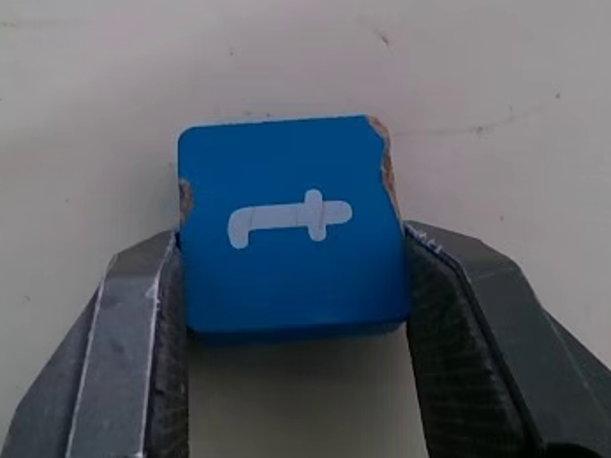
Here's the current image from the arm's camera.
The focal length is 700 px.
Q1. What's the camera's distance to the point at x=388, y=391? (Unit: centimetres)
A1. 10.1 centimetres

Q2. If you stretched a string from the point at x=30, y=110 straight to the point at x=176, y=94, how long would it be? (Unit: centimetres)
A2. 2.4 centimetres

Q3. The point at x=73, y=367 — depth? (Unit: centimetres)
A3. 6.6 centimetres

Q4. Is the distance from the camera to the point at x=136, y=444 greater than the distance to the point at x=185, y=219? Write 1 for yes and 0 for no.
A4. 0

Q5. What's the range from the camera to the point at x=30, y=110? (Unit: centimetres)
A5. 10.9 centimetres

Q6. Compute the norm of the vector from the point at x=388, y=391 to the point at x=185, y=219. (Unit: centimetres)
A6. 3.8 centimetres

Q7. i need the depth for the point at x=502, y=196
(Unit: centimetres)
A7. 11.4 centimetres

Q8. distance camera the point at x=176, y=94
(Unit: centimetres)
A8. 11.4 centimetres

